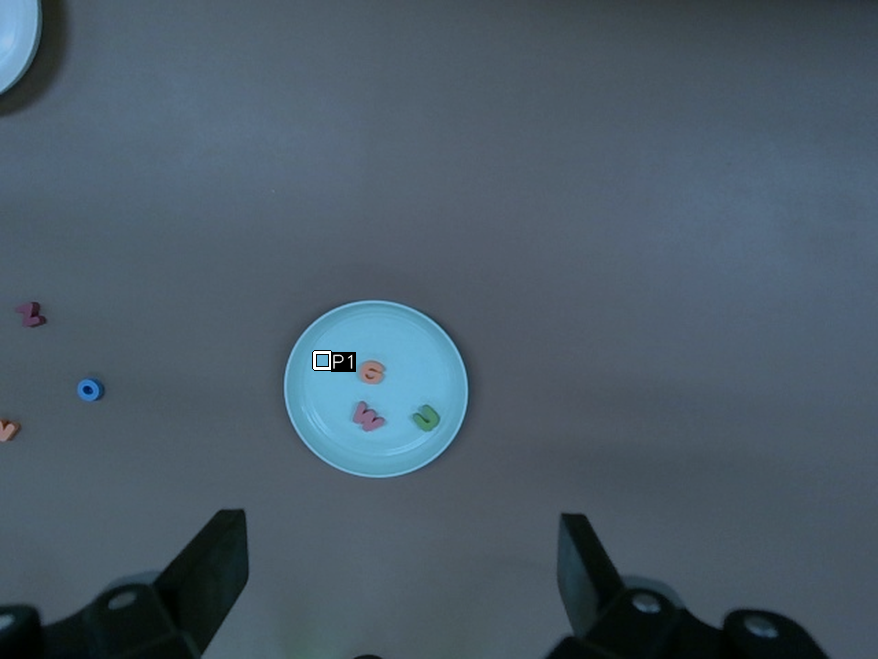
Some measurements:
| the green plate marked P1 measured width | 199 mm |
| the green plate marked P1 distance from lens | 585 mm |
